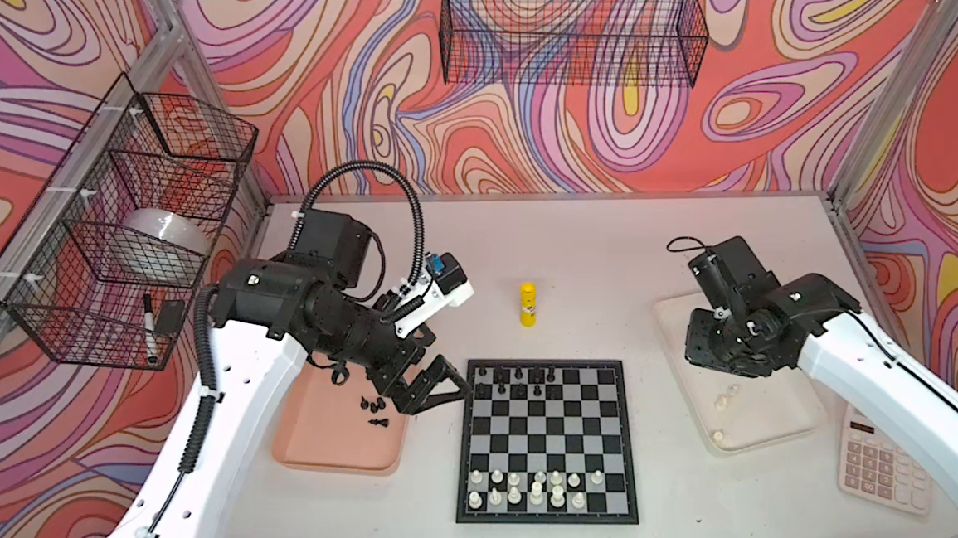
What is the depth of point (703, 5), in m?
0.990
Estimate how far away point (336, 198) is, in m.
1.272
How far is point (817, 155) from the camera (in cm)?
122.7
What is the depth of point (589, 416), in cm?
91.2
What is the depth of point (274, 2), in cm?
96.2
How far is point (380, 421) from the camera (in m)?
0.922
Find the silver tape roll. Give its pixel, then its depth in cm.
(168, 227), 74.9 cm
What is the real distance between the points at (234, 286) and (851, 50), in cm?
105.4
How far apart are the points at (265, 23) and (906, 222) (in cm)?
114.9
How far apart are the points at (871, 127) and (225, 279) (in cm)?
114.9
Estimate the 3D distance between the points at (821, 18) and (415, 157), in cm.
76.0
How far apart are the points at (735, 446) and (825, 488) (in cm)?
14.0
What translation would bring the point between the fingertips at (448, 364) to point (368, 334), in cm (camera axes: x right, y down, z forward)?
-6.3, -4.9, -11.2
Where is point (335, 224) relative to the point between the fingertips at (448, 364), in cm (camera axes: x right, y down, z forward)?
-8.7, -15.4, -13.7
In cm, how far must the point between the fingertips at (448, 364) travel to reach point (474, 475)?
23.4
